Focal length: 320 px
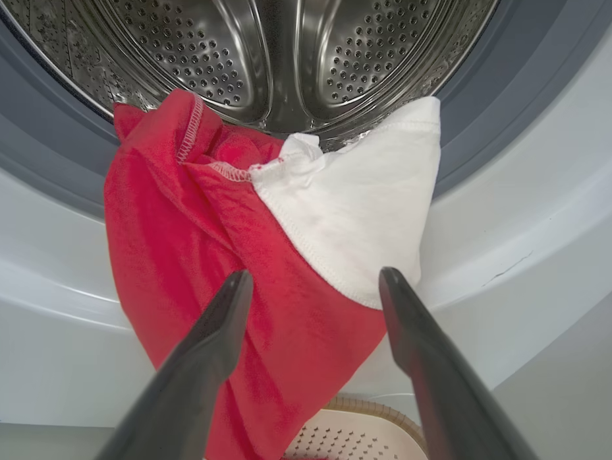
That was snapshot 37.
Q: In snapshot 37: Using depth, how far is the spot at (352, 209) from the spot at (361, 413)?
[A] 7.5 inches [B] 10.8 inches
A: B
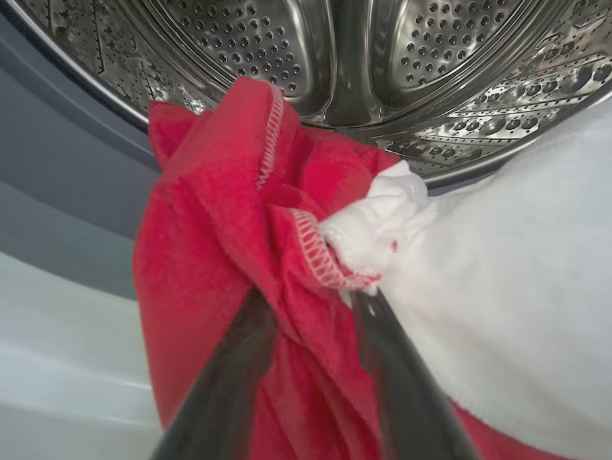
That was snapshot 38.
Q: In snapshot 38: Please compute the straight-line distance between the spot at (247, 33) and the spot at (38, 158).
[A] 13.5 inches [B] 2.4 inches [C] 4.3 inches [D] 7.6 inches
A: A
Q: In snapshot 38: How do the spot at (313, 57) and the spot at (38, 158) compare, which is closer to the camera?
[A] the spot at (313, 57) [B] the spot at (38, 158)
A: B
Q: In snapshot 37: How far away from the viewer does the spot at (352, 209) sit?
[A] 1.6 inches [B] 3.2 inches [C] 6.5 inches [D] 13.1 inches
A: C
